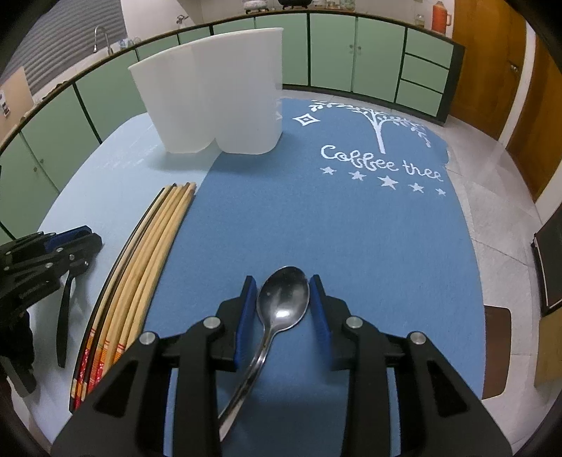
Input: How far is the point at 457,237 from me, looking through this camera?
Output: Close to 13.9 cm.
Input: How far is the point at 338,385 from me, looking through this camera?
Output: Close to 9.2 cm.
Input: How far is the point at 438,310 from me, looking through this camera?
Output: Close to 10.9 cm.
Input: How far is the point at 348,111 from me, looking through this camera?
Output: Close to 25.8 cm.
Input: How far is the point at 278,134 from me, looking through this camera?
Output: Close to 20.0 cm.
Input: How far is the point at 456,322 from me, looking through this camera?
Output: Close to 10.1 cm.
